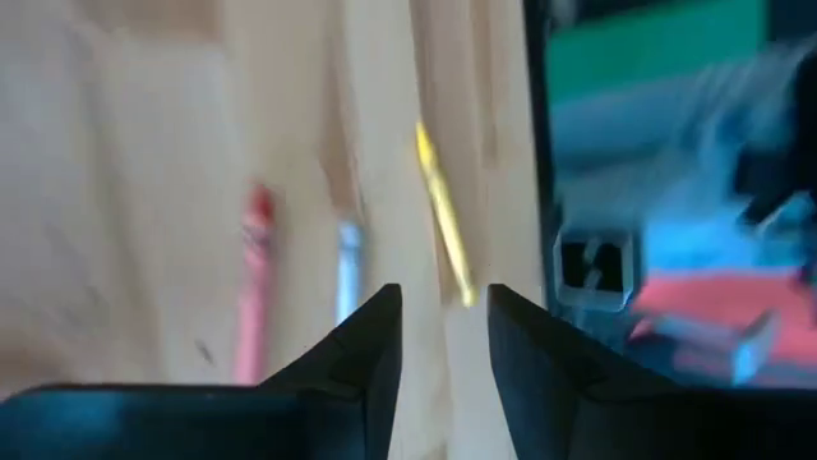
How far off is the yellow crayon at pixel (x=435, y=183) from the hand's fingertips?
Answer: 10.5 cm
